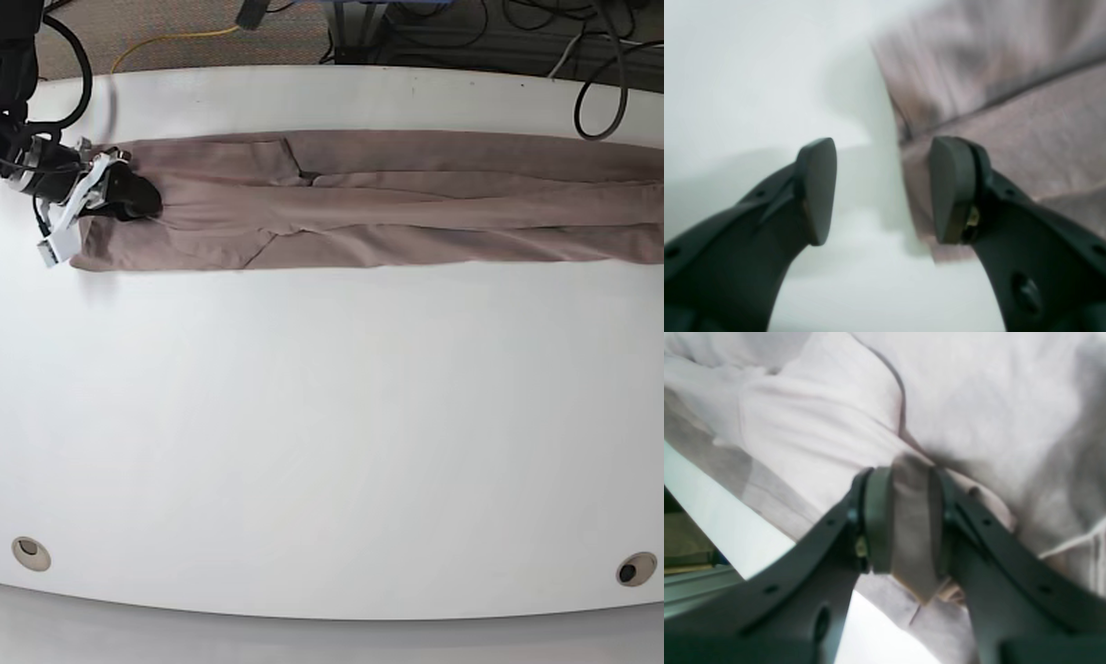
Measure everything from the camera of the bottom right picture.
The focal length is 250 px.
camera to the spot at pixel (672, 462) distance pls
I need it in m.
That's 0.316 metres.
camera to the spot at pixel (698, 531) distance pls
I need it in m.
That's 0.932 metres.
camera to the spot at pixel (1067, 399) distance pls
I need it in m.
That's 0.101 metres.
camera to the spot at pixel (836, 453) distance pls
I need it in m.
That's 0.153 metres.
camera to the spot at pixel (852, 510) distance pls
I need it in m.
That's 0.089 metres.
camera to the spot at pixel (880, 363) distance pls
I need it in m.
That's 0.138 metres.
